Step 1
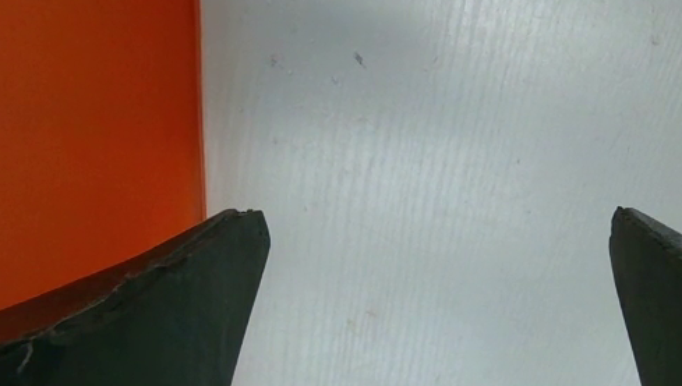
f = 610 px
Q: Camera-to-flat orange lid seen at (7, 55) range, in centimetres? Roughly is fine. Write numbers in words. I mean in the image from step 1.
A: twenty-four centimetres
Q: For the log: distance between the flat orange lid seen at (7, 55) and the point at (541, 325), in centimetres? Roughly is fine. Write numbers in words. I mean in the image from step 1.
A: twenty-seven centimetres
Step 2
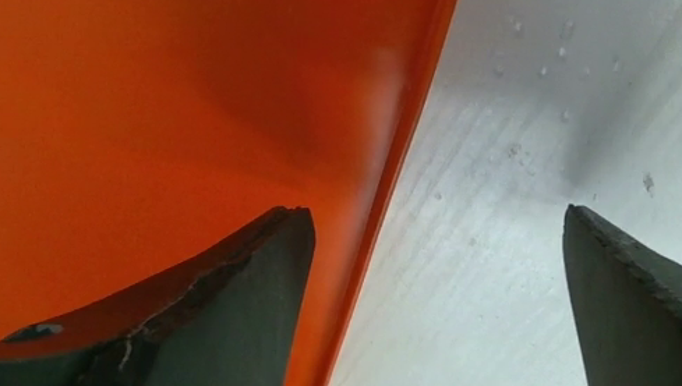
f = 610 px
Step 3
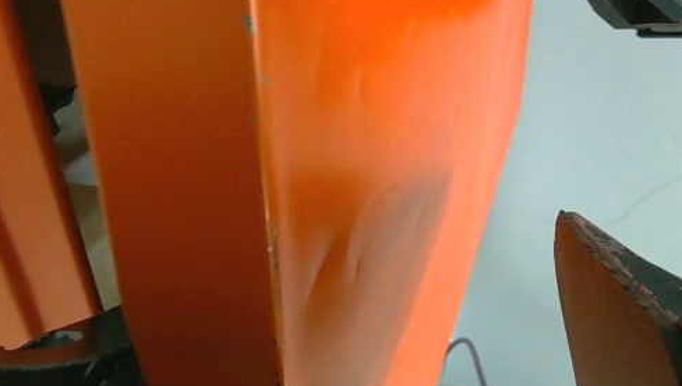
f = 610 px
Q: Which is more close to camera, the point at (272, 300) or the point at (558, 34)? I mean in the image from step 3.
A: the point at (272, 300)
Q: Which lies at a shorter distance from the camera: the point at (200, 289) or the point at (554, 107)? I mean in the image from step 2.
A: the point at (200, 289)
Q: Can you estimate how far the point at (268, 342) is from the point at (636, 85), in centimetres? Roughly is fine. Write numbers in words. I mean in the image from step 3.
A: seventy-three centimetres
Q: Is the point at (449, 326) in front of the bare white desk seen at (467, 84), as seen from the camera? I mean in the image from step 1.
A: no
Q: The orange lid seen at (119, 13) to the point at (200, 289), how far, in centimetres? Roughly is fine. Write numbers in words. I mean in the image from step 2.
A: seven centimetres
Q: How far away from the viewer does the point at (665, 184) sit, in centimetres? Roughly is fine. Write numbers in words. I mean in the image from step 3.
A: seventy-two centimetres
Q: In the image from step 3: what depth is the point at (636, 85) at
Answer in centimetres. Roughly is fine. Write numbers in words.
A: sixty-nine centimetres
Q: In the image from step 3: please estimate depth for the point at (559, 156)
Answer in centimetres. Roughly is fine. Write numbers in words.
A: seventy-seven centimetres
